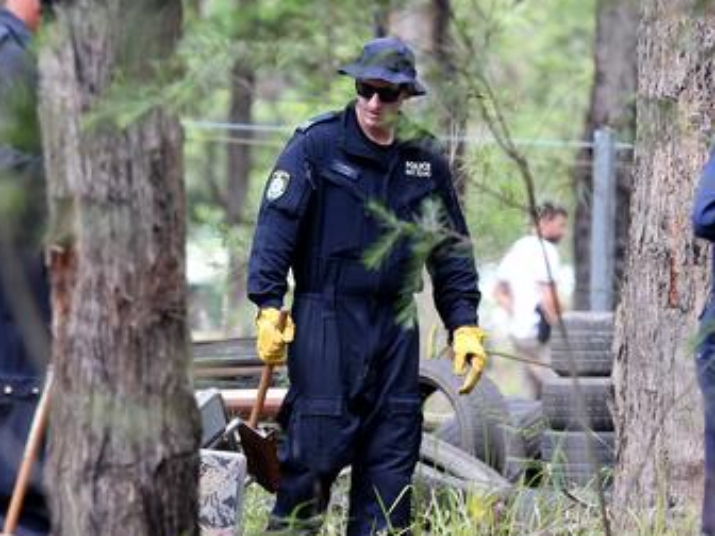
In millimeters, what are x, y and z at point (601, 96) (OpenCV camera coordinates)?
(2078, -1461, 37108)

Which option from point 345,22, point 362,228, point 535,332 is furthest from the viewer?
point 535,332

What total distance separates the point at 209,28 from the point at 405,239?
5.28 meters

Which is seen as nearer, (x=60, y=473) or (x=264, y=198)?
(x=60, y=473)

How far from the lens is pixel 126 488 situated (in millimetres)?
9787

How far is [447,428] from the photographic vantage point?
63.6ft

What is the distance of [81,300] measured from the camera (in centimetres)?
969

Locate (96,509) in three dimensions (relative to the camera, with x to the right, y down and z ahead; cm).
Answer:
(-58, 54, 977)

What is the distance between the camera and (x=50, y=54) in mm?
9601

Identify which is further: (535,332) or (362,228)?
(535,332)

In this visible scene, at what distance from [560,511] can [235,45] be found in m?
6.20

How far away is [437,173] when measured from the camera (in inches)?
600

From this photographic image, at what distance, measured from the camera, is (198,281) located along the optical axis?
45.1 m

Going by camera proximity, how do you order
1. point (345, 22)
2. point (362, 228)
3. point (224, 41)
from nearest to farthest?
point (224, 41), point (345, 22), point (362, 228)

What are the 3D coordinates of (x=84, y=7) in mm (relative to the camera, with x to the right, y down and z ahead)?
(-598, -570, 9522)

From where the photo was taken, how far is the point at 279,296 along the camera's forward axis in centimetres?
1489

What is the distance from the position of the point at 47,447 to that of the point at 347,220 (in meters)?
4.89

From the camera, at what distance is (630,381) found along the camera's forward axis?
15890 millimetres

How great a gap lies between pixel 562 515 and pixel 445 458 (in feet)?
8.24

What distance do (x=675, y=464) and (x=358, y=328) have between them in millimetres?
1375

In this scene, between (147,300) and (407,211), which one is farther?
(407,211)

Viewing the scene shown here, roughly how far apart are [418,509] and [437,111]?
15.0 feet

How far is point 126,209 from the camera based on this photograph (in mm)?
9611
